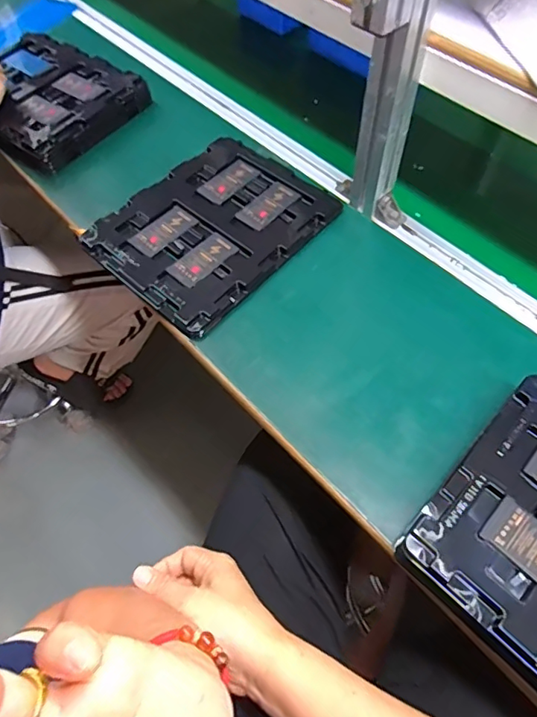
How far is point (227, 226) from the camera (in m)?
0.67
